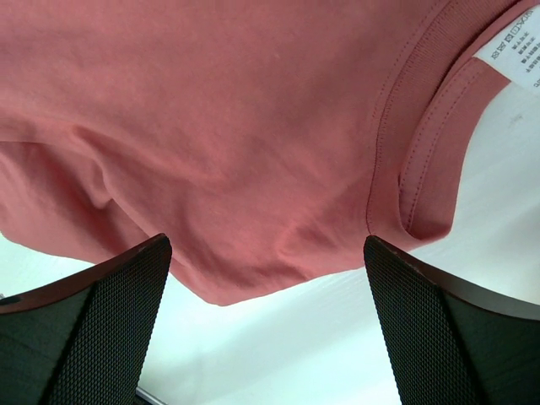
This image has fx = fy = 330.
When the gripper slides sideways to push the white label at (512, 52), which side of the gripper trails, left or right, from the camera's view?

Left.

Would the white label at (512, 52) have to move leftward in the picture to reach its centre?

Yes.

